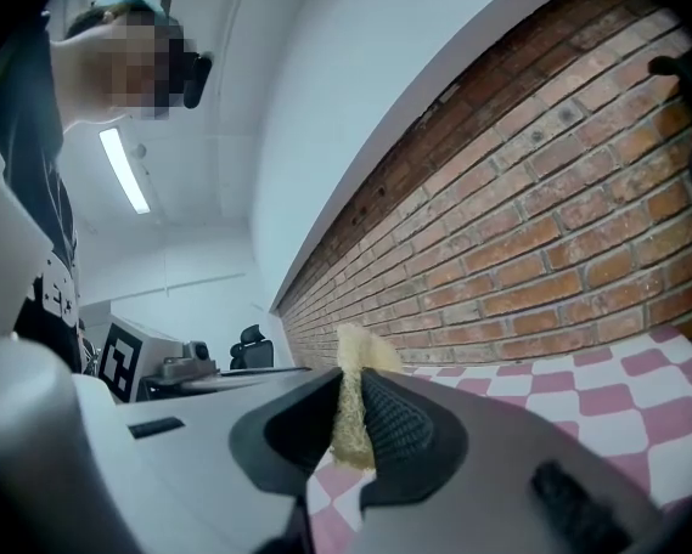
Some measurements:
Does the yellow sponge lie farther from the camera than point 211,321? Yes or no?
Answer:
no
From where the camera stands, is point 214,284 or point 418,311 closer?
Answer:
point 418,311
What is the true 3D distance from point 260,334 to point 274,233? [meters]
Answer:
1.03
